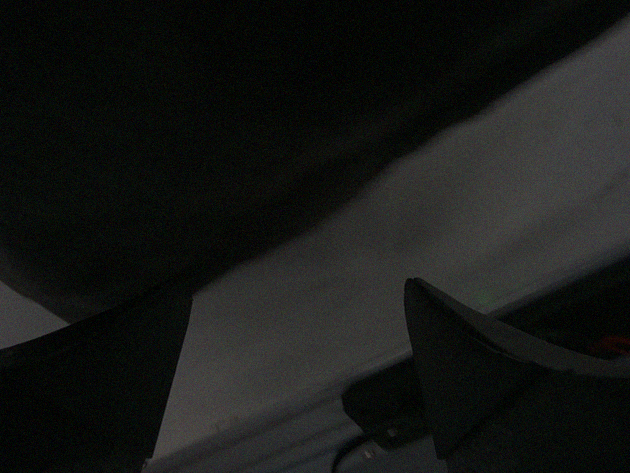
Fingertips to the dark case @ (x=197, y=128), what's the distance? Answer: 6.7 centimetres
